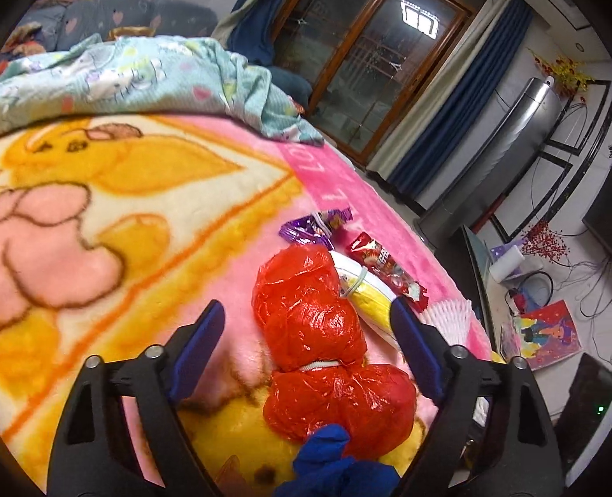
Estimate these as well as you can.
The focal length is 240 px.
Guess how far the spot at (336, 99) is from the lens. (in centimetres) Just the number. 211.2
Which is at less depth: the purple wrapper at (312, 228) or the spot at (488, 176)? purple wrapper at (312, 228)
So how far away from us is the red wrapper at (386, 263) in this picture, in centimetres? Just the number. 23.2
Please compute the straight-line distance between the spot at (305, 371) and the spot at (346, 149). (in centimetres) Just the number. 242.8
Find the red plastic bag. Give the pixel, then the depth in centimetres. (308, 306), 11.6 cm
